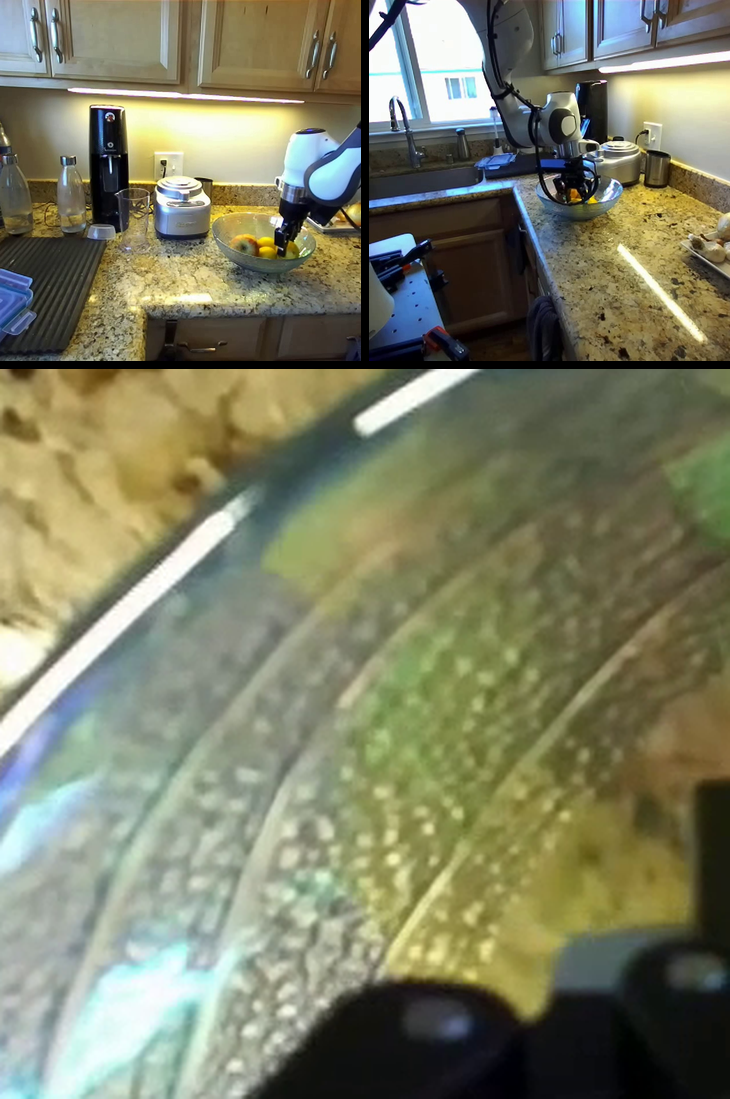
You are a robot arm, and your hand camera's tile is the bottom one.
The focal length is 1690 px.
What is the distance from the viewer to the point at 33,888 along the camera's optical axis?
0.146 metres

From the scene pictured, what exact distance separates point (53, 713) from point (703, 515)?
0.202 feet

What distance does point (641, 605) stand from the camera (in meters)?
0.168

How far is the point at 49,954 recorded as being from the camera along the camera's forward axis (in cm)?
15.6

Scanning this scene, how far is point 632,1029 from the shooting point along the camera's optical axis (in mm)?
118

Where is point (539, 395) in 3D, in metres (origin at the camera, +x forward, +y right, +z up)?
(0.114, 0.012, 0.023)

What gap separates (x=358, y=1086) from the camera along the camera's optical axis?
0.367 feet

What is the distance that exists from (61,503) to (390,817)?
8.2 cm

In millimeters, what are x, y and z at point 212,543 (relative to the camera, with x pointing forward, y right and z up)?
(117, -10, 13)

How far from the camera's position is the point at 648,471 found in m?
0.141

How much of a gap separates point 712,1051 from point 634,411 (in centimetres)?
4.7

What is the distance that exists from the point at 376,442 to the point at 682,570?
6.2 cm

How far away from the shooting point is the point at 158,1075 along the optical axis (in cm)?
18.4

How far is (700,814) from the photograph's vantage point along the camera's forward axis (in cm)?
15.2

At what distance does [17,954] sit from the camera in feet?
0.495

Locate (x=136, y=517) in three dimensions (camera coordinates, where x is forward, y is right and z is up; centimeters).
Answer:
(23.6, -2.9, 2.9)

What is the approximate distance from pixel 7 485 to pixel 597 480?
11.9 cm

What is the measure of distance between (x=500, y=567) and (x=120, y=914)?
0.047 meters
